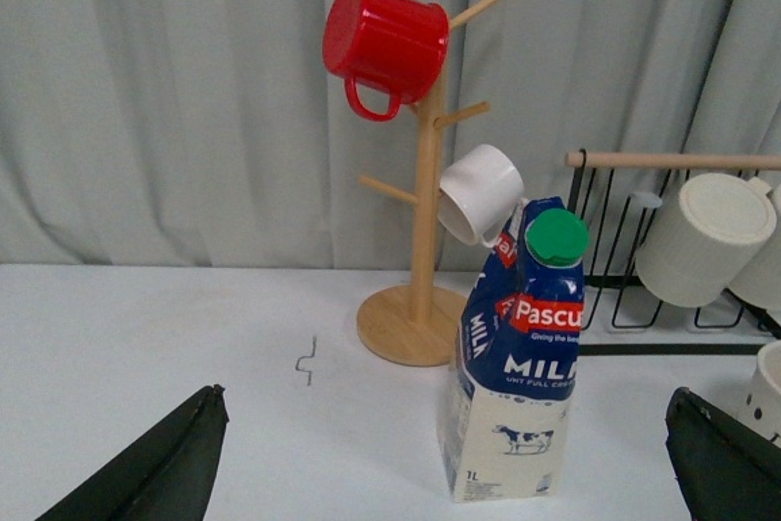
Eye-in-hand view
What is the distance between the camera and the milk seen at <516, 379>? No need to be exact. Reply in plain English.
Somewhere near 298 millimetres.
